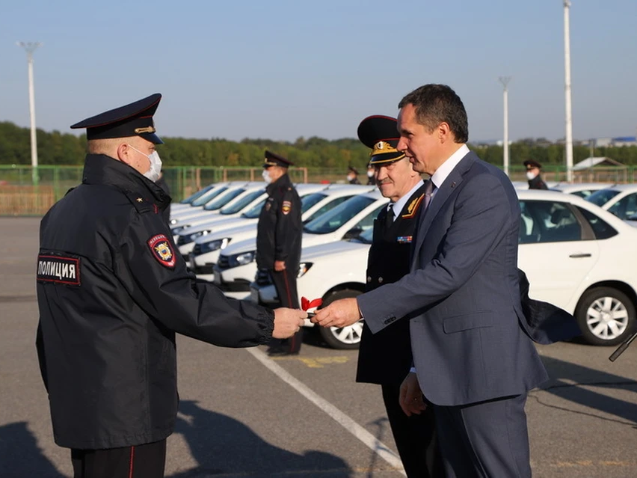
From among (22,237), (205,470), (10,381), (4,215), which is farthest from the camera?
(4,215)

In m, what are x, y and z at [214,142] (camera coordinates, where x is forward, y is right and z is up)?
(79.06, -9.02, 8.41)

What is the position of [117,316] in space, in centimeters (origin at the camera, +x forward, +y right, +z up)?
(314, -70, -27)

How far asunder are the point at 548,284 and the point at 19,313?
666 centimetres

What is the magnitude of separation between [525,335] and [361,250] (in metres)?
5.94

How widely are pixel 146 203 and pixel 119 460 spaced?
0.92 m

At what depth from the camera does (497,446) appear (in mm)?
3300

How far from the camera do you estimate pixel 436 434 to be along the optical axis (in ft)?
14.0

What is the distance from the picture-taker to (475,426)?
3.34m

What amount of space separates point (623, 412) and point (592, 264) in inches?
113

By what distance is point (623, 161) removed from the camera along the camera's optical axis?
7707 centimetres

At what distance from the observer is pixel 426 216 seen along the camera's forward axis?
11.8 feet

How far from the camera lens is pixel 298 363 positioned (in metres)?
8.72

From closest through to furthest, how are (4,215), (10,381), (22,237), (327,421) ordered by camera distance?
1. (327,421)
2. (10,381)
3. (22,237)
4. (4,215)

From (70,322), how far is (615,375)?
6.10 meters

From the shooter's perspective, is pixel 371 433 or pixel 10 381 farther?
pixel 10 381

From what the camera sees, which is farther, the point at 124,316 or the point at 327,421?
the point at 327,421

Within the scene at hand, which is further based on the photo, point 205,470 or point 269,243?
point 269,243

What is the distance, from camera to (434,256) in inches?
136

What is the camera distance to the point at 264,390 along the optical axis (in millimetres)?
7536

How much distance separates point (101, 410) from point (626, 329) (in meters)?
7.55

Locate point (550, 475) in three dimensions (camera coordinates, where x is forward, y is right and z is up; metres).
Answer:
(5.31, 1.36, -1.38)

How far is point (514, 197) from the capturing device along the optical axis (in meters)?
3.46
